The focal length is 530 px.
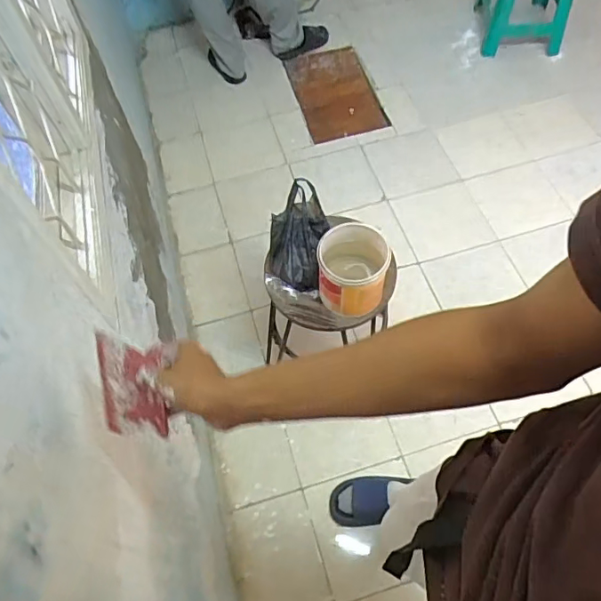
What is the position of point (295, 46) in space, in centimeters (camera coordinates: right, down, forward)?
(-2.3, -116.9, 242.1)

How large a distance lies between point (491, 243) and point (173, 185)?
124.8cm

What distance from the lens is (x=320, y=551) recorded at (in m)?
1.367

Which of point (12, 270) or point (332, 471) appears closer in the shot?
point (12, 270)

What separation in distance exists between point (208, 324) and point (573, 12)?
202.5 cm

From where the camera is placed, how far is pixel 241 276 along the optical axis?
1793 millimetres

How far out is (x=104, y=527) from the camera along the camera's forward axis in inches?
25.81

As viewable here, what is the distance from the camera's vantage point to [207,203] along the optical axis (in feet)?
6.526

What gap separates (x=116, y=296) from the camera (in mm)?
1004

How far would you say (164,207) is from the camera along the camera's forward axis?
6.225 feet

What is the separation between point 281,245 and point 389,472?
28.50 inches

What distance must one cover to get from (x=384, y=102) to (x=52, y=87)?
1.526 meters

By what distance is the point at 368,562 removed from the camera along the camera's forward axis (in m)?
1.344

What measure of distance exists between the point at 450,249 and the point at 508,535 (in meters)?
1.495

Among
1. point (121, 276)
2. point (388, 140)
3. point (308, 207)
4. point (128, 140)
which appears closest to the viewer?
point (121, 276)

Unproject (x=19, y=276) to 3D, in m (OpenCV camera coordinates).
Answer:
(-0.331, -0.029, 0.618)

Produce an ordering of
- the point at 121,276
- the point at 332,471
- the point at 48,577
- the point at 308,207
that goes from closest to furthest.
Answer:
the point at 48,577
the point at 121,276
the point at 308,207
the point at 332,471

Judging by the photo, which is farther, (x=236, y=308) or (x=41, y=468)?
(x=236, y=308)

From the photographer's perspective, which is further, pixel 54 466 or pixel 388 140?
pixel 388 140

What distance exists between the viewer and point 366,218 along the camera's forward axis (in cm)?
188.2

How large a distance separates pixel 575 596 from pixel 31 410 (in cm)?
50.8

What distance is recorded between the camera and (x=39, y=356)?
0.603 meters

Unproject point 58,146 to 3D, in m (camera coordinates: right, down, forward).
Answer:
(-0.496, -0.316, 1.077)
